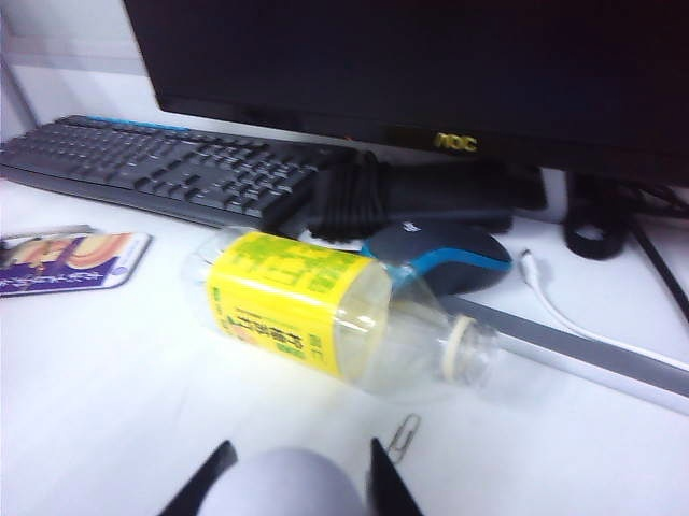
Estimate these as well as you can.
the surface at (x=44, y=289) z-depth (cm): 36.2
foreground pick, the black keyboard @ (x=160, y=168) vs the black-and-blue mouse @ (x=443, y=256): black-and-blue mouse
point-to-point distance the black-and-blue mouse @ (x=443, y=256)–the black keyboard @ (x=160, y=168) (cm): 29.9
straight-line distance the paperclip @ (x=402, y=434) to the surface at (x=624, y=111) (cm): 18.2
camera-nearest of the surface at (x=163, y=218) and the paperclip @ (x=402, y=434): paperclip @ (x=402, y=434)
